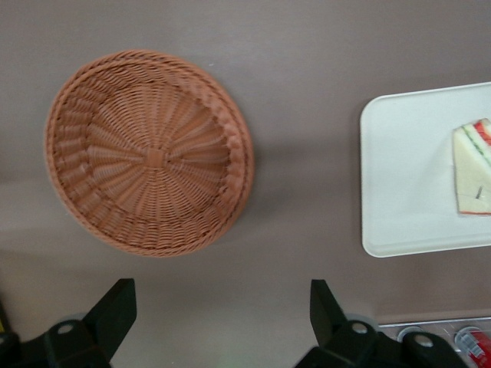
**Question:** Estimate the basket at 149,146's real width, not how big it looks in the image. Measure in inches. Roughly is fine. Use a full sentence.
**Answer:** Width-wise, the basket at 149,146 comes in at 11 inches.

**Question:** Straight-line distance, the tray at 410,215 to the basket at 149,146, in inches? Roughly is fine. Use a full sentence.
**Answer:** The basket at 149,146 lies at a distance from the tray at 410,215 of about 17 inches.

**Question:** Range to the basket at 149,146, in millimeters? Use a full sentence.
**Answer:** In camera coordinates, the basket at 149,146 has a depth of 448 millimeters.

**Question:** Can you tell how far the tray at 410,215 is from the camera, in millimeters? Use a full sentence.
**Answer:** Looking through the camera, the tray at 410,215 is about 490 millimeters away.

